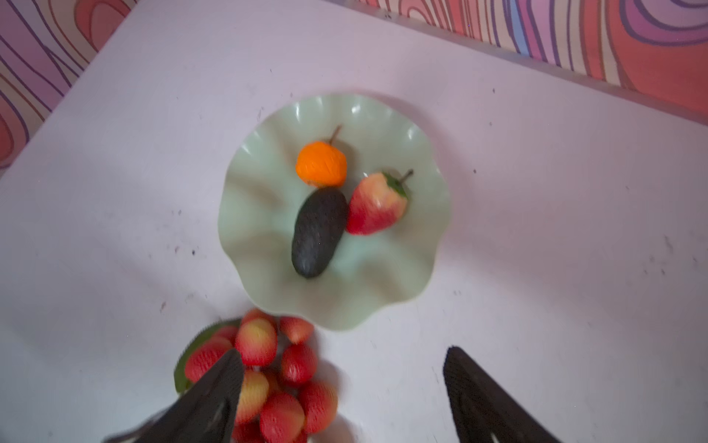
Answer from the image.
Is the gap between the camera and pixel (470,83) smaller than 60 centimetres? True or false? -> True
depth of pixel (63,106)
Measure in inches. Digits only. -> 15.3
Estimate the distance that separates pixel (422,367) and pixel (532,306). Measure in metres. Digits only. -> 0.131
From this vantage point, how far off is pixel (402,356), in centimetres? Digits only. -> 26.2
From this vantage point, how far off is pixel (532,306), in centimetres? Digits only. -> 26.2
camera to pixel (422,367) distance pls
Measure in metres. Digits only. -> 0.257
